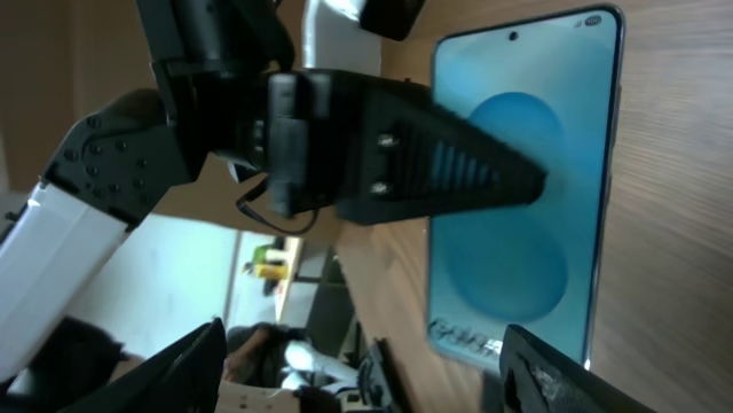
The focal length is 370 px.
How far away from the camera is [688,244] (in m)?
0.218

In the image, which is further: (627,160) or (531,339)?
(627,160)

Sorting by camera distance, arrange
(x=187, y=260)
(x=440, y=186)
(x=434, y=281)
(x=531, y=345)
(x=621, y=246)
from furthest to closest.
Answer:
(x=187, y=260)
(x=621, y=246)
(x=434, y=281)
(x=440, y=186)
(x=531, y=345)

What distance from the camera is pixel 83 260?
9.56 inches

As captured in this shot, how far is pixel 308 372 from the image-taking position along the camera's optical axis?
225.9 centimetres

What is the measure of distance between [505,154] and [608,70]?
42 millimetres

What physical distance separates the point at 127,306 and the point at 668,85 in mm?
3298

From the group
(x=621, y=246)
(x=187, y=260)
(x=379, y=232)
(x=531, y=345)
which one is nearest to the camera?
(x=531, y=345)

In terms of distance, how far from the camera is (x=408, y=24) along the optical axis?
0.183 m

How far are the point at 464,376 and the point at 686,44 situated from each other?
13.49 inches

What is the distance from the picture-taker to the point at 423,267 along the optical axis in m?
0.514

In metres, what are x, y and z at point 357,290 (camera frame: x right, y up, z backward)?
(-0.010, -0.172, -0.753)

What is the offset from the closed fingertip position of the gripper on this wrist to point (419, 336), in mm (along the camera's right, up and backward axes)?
(76, -140, -399)

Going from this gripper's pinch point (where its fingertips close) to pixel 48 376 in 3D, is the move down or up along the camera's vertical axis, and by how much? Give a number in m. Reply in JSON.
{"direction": "down", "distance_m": 0.108}

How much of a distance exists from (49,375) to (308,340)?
2.292 metres

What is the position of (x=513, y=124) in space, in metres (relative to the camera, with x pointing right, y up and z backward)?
(0.058, 0.031, -0.143)

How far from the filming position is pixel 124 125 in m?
0.203

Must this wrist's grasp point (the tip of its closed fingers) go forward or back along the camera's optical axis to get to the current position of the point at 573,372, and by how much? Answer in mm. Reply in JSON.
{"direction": "back", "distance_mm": 28}

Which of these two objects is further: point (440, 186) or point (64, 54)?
point (64, 54)

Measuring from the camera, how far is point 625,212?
0.843ft

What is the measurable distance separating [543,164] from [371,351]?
1.706ft

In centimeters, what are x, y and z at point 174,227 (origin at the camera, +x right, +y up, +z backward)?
(-134.2, -15.7, -264.0)

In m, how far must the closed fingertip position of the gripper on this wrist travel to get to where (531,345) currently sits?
0.040

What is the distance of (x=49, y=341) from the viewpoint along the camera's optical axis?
12.62 inches

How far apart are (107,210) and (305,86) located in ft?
0.537

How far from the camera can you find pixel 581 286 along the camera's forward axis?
0.139 meters

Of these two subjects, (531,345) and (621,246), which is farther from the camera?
(621,246)
